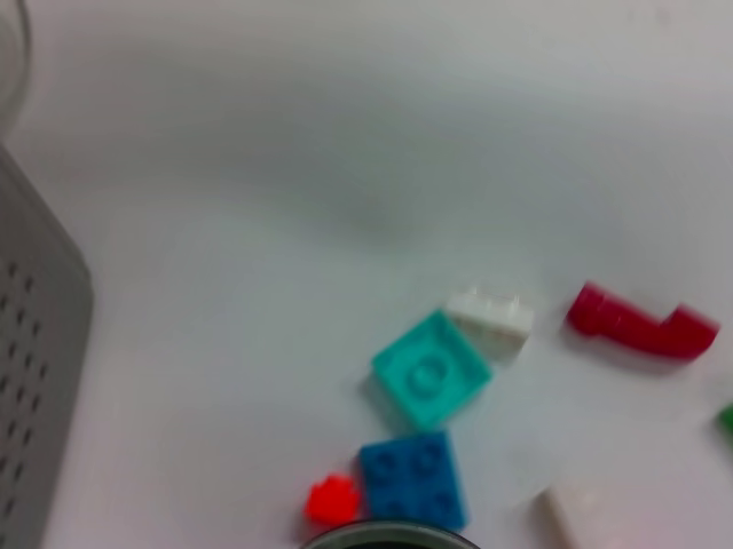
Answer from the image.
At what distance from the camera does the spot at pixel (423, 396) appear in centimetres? 24.3 cm
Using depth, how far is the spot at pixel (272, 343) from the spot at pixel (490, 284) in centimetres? 8.6 cm
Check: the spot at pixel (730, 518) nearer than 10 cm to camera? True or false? false
